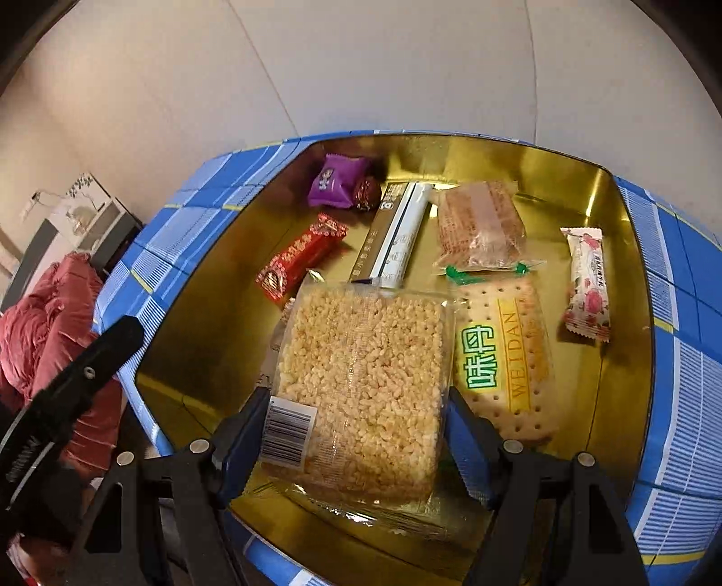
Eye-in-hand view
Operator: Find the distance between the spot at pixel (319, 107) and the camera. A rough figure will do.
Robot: 35 centimetres
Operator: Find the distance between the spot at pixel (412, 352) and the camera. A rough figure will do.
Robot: 11 centimetres
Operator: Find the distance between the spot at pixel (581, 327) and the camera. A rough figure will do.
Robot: 12 centimetres
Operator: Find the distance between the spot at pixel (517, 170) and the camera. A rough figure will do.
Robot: 17 centimetres
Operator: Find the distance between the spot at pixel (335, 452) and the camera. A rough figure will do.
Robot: 9 centimetres
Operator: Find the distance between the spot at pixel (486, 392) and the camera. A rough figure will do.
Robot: 11 centimetres
